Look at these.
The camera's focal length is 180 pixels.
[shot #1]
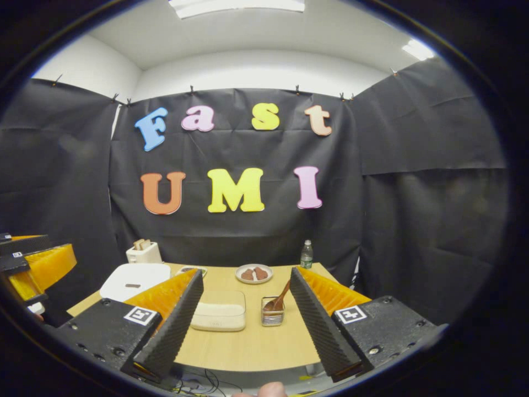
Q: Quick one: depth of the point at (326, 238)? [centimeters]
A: Approximately 117.1 cm
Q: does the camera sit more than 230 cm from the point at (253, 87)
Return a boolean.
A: False
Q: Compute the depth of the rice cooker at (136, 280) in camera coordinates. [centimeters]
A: Approximately 43.4 cm
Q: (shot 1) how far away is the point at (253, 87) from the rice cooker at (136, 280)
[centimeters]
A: Approximately 163.3 cm
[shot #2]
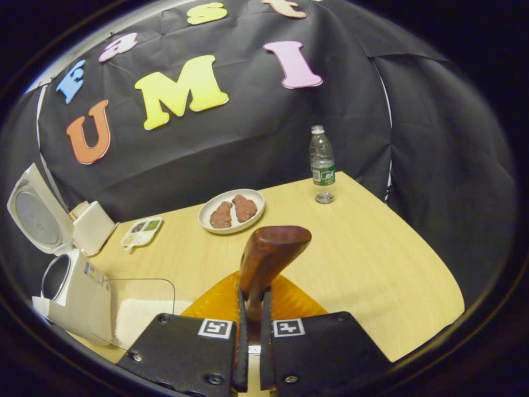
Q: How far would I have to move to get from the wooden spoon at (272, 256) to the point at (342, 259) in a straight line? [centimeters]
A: Approximately 27.0 cm
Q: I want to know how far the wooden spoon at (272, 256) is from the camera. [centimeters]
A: Approximately 8.0 cm
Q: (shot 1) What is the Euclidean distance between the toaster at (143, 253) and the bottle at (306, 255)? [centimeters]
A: Approximately 84.7 cm
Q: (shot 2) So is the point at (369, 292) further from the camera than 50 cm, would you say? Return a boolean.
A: False
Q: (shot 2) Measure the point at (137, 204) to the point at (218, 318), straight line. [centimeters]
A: Approximately 80.3 cm
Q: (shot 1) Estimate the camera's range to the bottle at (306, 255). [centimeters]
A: Approximately 83.7 cm
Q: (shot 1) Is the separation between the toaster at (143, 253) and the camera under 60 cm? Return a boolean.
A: False
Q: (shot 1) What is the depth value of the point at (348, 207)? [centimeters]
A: Approximately 118.8 cm
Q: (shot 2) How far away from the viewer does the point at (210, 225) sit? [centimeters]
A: Approximately 46.7 cm
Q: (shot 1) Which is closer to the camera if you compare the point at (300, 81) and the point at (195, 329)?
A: The point at (195, 329)
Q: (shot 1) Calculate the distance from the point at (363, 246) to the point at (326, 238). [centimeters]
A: Approximately 32.8 cm
